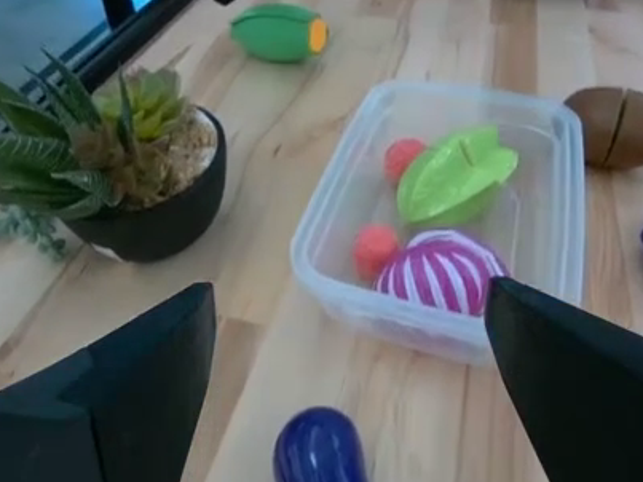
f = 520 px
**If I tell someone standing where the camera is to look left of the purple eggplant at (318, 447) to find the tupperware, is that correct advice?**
No

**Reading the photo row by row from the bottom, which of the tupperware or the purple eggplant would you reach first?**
The purple eggplant

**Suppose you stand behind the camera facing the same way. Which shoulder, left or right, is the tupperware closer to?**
Right

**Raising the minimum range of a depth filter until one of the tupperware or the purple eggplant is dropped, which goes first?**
The purple eggplant

